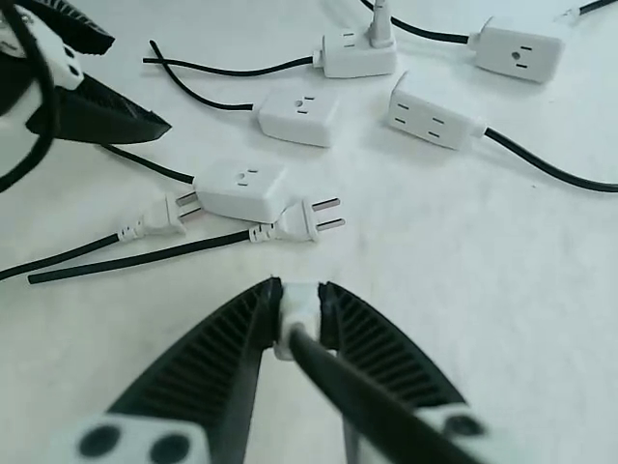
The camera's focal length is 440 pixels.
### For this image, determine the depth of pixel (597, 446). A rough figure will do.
Around 0.17 m.

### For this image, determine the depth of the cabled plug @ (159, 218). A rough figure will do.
Around 0.25 m.

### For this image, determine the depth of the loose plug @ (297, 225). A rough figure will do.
Around 0.23 m.

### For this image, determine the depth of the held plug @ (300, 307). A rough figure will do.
Around 0.12 m.

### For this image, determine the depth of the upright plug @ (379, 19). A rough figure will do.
Around 0.25 m.

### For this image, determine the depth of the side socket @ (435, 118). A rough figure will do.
Around 0.24 m.

